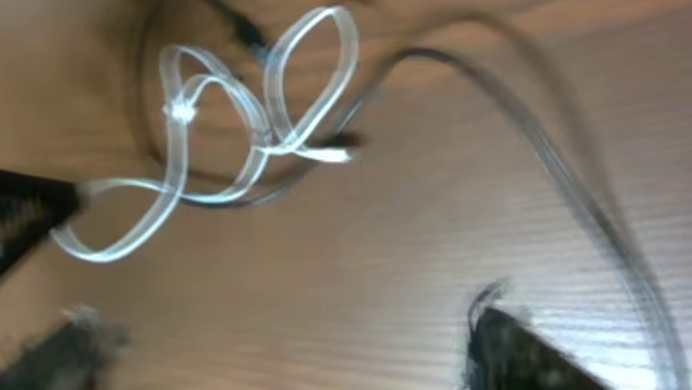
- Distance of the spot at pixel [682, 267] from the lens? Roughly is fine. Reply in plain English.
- I'd say 282 mm.
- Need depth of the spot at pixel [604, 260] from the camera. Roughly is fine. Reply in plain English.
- 296 mm, roughly.
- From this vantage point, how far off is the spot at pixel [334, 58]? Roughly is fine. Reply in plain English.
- About 350 mm from the camera.
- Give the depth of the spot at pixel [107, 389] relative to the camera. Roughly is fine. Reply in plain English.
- Roughly 510 mm.
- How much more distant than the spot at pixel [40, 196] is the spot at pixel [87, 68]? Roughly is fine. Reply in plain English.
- The gap is 176 mm.
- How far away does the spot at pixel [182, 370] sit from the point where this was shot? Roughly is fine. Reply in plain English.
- Its depth is about 457 mm.
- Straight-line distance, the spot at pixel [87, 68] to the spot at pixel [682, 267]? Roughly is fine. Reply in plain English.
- Around 430 mm, point to point.
